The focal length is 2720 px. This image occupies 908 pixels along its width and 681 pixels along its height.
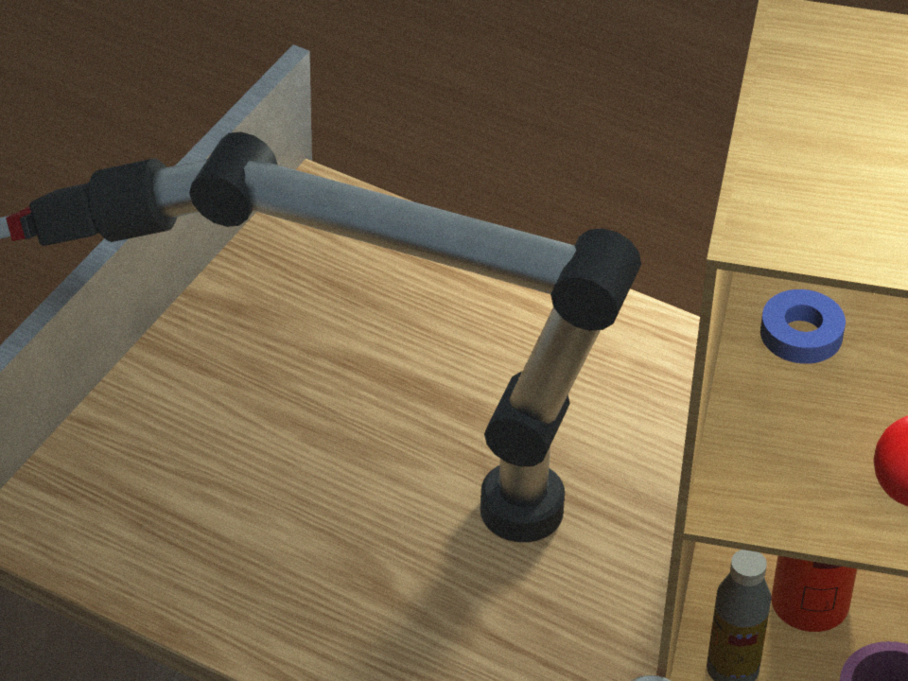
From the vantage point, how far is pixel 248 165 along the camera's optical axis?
8.000ft

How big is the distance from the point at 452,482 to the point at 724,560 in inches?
10.54

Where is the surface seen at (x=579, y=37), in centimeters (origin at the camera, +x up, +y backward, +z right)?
(45.0, -403.2, 18.6)

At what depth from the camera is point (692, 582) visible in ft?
8.102

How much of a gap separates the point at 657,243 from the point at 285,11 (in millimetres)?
724

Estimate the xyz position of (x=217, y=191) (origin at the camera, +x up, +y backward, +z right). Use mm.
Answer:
(133, -2434, -212)

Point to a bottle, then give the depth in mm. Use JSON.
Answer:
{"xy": [740, 619], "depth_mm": 2318}

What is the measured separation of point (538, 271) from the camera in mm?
2292

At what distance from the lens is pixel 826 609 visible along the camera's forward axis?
2.403m

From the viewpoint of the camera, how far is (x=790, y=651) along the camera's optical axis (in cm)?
241.6

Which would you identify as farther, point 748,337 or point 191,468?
point 191,468

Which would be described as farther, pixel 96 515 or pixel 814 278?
pixel 96 515

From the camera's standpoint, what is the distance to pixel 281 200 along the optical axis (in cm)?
241.3

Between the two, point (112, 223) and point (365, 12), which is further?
point (365, 12)

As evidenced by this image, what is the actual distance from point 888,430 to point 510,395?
16.46 inches

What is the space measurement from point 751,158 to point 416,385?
2.378 feet

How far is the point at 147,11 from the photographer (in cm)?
405.3

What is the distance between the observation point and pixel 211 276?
2.747 metres
